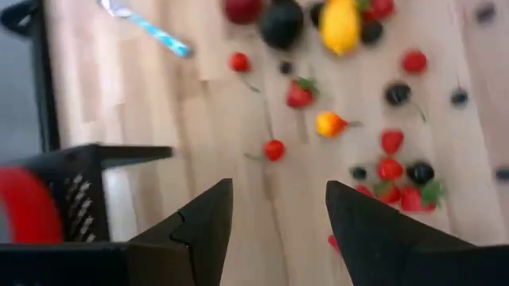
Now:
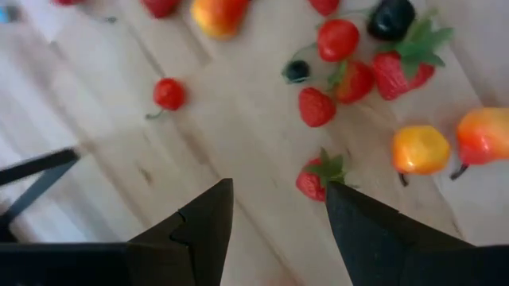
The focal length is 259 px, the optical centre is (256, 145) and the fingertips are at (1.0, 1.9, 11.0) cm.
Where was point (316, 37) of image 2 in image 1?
[377, 161]
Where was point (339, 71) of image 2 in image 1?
[385, 185]
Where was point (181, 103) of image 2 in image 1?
[277, 158]
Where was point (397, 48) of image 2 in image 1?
[420, 187]
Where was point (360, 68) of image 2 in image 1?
[397, 189]
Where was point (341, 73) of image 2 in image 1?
[385, 186]
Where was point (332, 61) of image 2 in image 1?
[383, 178]
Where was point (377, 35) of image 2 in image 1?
[411, 177]
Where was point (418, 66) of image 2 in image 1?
[428, 203]
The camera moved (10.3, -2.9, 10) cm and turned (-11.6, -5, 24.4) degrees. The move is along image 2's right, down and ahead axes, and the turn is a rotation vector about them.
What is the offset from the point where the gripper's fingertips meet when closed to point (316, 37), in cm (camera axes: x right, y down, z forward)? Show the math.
Match in image 1: (377, 161)
Lens distortion: small
Corrected for the turn = (377, 161) rotated by (11.6, 5, -24.4) degrees = (393, 49)
Shift in x = 393 - 316 = 77 px
Pixels from centre = 393 - 256 = 137 px
Depth = (focal length * move right - pixels from centre * move ahead) / shift = (259 * 10.3 - 137 * 10) / 77 = (2667.7 - 1370) / 77 = 1297.7 / 77 = 16.9 cm
Right of the camera = (x - centre x) * depth / focal length = (316 - 256) * 16.9 / 259 = 3.9 cm
Down from the camera = (y - centre y) * depth / focal length = (37 - 145) * 16.9 / 259 = -7.0 cm
Offset = (right, down, depth) - fingertips = (3.9, -7.0, 16.9) - (1.0, 1.9, 11.0) = (2.9, -8.9, 5.9) cm
If I closed now, would that point be between the fingertips? no
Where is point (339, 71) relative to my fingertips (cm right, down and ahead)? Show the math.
Match in image 1: (385, 185)
Lens distortion: small
Corrected for the turn = (385, 185) rotated by (11.6, 5, -24.4) degrees = (410, 69)
Shift in x = 410 - 339 = 71 px
Pixels from centre = 410 - 256 = 154 px
Depth = (focal length * move right - pixels from centre * move ahead) / shift = (259 * 10.3 - 154 * 10) / 71 = (2667.7 - 1540) / 71 = 1127.7 / 71 = 15.9 cm
Right of the camera = (x - centre x) * depth / focal length = (339 - 256) * 15.9 / 259 = 5.1 cm
Down from the camera = (y - centre y) * depth / focal length = (71 - 145) * 15.9 / 259 = -4.5 cm
Offset = (right, down, depth) - fingertips = (5.1, -4.5, 15.9) - (1.0, 1.9, 11.0) = (4.1, -6.4, 4.9) cm
If I closed now, would that point be between the fingertips? no
